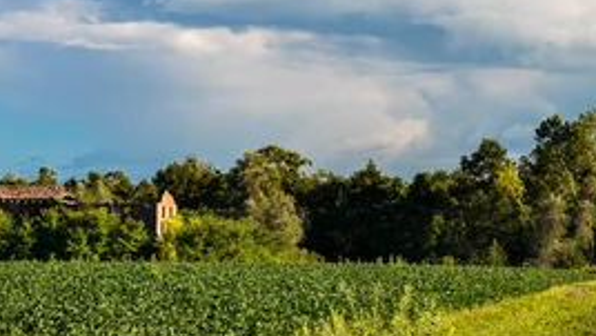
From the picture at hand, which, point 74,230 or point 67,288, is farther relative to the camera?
point 74,230

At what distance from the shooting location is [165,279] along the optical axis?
39.7 m

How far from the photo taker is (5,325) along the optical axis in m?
18.5

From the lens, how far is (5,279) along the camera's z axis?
37436mm

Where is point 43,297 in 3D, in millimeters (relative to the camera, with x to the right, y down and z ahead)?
(-6629, 3368, 26715)

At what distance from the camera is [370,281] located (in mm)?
42776

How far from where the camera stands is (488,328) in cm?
2725

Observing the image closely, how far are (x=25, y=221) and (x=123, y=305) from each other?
5919 cm

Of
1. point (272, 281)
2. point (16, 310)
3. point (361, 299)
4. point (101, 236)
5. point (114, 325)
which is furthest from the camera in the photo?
point (101, 236)

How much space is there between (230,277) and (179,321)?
2325cm

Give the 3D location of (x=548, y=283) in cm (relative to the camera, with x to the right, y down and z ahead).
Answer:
(1394, 647, 5457)

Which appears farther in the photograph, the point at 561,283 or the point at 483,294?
the point at 561,283

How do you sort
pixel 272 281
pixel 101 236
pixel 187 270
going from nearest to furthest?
pixel 272 281 → pixel 187 270 → pixel 101 236

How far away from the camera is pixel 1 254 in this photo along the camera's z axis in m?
78.3

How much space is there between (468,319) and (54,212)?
5430cm

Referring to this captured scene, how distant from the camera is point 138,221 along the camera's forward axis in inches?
3174

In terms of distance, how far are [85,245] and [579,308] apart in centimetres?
4729

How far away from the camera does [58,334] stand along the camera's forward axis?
1724 cm

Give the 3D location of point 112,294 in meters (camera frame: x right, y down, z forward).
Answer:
(-5.06, 3.47, 27.83)

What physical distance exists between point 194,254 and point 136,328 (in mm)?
60403

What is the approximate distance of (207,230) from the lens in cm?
8000

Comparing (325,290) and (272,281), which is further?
(272,281)

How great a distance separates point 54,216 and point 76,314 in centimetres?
5953
